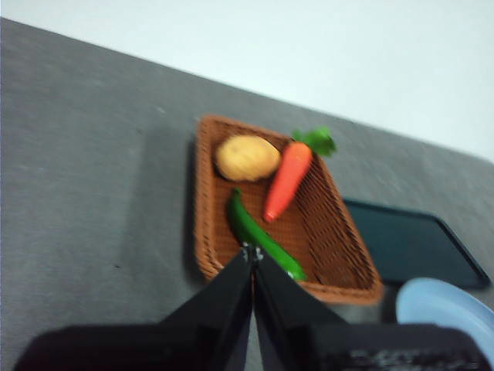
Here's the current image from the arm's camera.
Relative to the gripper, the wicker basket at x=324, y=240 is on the right.
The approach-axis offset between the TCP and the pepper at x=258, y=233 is 0.224m.
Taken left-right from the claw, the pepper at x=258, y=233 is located 0.007m to the right.
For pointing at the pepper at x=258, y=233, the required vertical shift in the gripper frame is down.
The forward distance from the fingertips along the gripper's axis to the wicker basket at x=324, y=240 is 0.261m.
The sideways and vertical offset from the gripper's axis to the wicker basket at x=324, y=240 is 0.087m to the right and 0.140m down.
